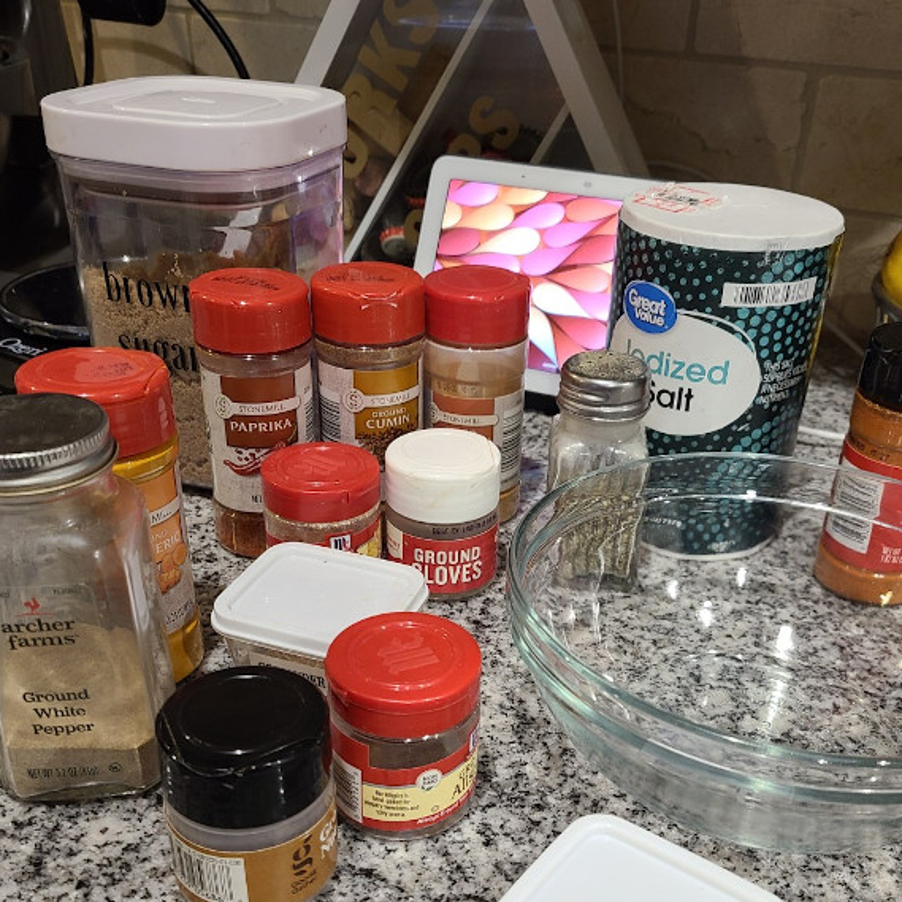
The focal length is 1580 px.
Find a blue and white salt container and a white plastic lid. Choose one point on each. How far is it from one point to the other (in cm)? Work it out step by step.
Blue and white salt container: at (723, 316), depth ~ 59.2 cm
White plastic lid: at (194, 121), depth ~ 59.7 cm
Offset in the image plane ~ 21.3 cm
Depth offset = 59.7 - 59.2 = 0.5 cm
Straight-line distance = sqrt(offset in the image plane**2 + depth offset**2) = sqrt(21.3**2 + 0.5**2) = 21.3 cm
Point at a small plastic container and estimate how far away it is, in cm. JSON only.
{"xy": [191, 203], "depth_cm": 62.3}
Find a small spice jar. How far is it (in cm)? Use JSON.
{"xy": [138, 465], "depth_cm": 53.0}
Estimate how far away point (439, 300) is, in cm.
61.9
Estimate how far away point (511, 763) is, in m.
0.540
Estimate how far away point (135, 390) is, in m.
0.521
